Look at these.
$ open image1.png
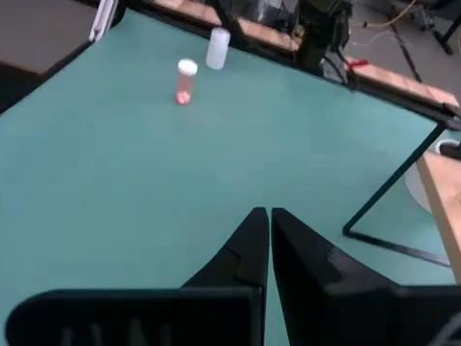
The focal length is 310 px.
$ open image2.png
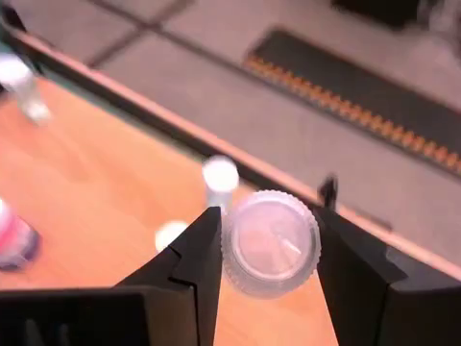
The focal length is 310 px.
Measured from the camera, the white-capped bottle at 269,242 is 9.1 cm away.
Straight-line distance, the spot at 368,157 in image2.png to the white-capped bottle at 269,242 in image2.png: 166.5 cm.
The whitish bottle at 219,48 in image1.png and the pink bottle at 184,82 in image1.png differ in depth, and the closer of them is the pink bottle.
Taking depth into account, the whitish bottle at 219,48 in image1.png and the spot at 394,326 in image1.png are 55.6 cm apart.
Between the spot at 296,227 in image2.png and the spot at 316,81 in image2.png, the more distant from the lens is the spot at 316,81 in image2.png.
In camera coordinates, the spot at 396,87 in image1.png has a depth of 64.0 cm.
